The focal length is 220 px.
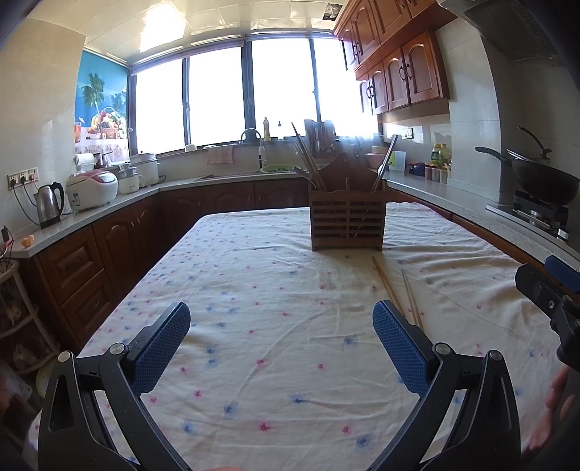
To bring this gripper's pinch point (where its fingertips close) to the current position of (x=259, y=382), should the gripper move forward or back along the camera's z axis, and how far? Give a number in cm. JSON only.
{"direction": "forward", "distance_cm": 4.2}

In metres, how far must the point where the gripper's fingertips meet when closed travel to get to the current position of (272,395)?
0.106

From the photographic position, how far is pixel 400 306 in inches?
9.89

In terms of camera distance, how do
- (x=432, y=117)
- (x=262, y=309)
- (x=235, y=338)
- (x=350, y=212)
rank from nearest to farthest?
(x=235, y=338)
(x=262, y=309)
(x=350, y=212)
(x=432, y=117)

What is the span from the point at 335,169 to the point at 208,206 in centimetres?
124.7

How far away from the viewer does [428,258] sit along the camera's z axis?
0.360m

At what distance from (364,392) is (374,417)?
28 mm

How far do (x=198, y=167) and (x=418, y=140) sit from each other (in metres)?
1.948

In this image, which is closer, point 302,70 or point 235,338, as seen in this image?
point 235,338

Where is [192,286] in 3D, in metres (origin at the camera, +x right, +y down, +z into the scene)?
(-0.138, 0.077, 0.332)

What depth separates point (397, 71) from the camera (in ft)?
3.330

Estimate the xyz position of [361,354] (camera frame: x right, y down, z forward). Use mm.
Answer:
(83, 118, 193)

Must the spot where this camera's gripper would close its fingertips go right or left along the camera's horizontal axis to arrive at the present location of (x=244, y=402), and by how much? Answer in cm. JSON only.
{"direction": "left", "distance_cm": 2.9}

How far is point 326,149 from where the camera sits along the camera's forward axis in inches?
67.62

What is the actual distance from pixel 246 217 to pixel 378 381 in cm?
59.5

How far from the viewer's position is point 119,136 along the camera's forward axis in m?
1.718

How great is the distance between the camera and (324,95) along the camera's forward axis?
1.897 m

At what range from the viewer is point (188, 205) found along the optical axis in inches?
59.55

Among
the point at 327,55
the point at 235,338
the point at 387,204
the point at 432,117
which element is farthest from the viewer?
the point at 327,55

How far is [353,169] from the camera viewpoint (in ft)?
1.409

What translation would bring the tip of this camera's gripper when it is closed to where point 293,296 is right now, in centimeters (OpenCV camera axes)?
(2.1, 4.6, 16.8)

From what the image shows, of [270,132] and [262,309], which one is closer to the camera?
[262,309]

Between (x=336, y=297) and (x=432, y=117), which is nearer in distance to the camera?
(x=336, y=297)

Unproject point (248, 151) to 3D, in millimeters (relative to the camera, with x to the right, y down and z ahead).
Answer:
(-273, -778, 1897)

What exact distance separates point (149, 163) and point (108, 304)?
4.285 feet

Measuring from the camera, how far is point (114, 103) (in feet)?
4.925

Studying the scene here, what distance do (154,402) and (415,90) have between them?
157.0 cm
